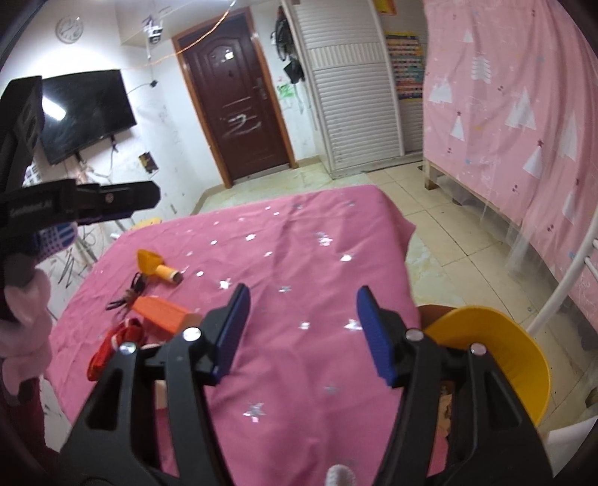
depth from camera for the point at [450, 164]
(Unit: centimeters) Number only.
119.2
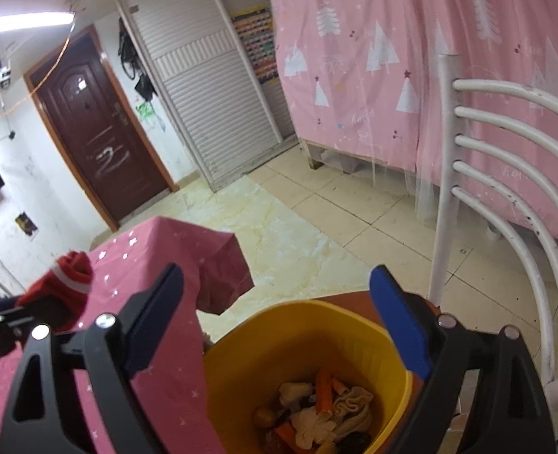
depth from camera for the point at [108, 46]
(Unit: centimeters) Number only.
158.0
